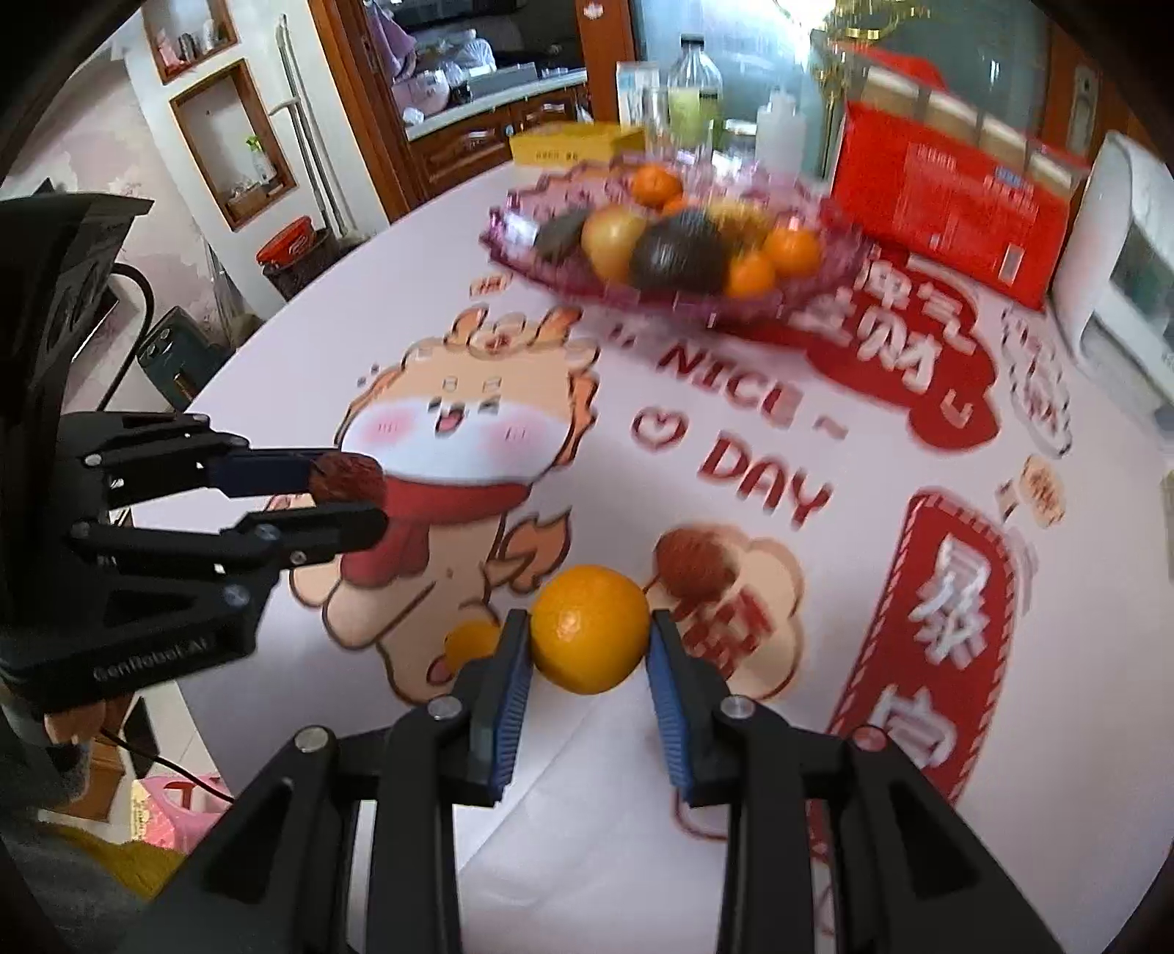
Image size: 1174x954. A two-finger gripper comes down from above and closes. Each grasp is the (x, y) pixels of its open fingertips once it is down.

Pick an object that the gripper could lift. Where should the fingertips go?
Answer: [[630, 556], [744, 582]]

